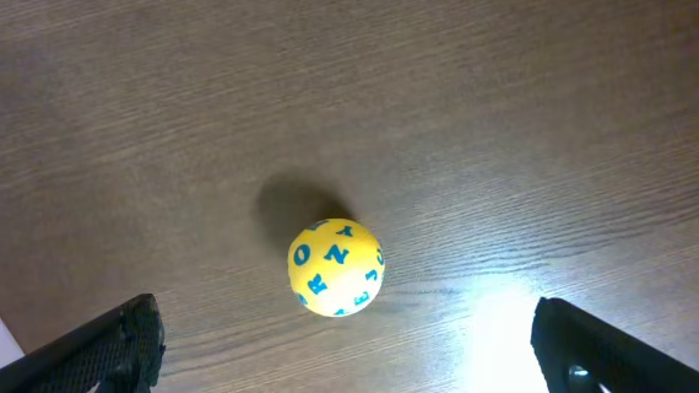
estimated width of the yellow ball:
6.2 cm
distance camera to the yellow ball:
24.8 cm
